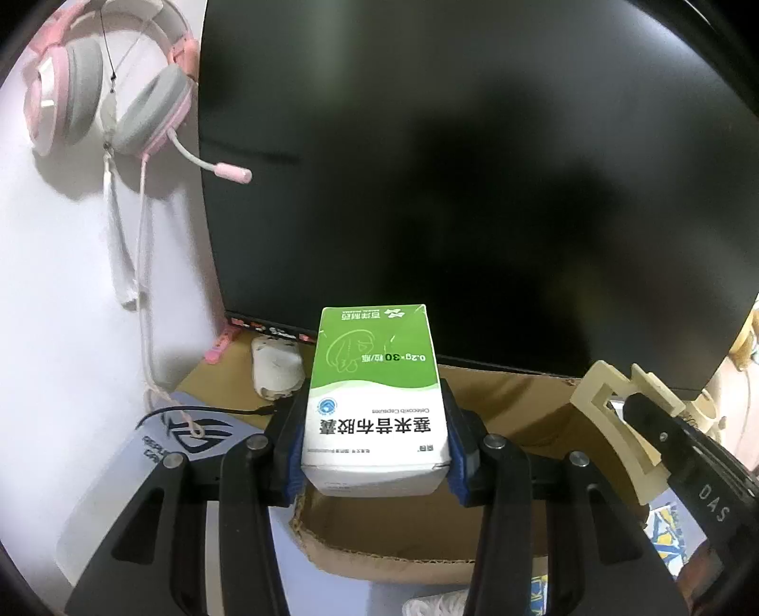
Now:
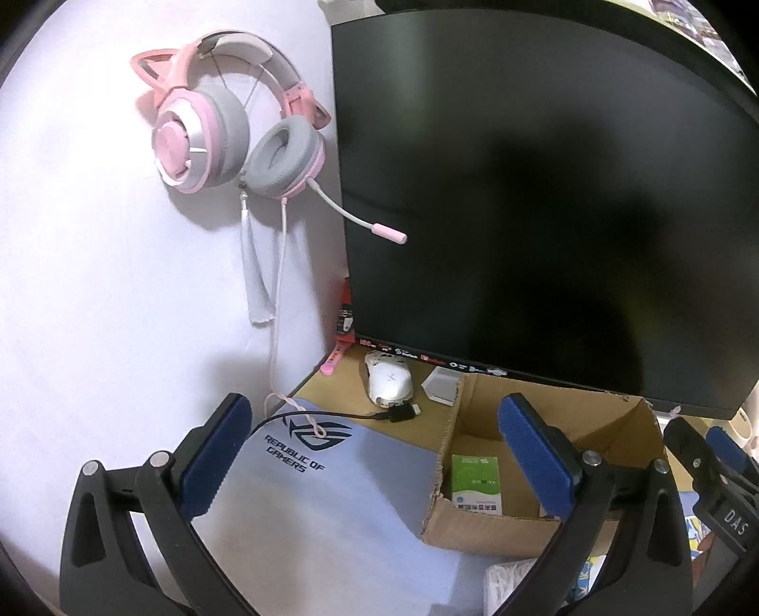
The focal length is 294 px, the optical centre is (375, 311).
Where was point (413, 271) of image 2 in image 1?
[275, 224]
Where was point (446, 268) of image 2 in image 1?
[313, 217]
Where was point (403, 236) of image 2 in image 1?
[247, 173]
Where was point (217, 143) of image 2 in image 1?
[65, 94]
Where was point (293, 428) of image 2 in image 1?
[171, 426]
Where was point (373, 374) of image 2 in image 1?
[256, 360]
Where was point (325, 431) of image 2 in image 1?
[203, 430]
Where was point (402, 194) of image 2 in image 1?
[259, 127]
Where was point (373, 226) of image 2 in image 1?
[215, 167]
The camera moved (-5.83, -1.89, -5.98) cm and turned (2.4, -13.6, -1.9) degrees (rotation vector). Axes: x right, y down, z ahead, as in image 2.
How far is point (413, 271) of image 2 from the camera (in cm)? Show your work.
In image 1: (275, 224)
Lens distortion: too large to triangulate
Depth by eye ≈ 27.7 cm
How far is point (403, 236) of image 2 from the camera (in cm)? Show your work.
In image 1: (247, 173)
Lens distortion: too large to triangulate
Depth by eye ≈ 22.3 cm
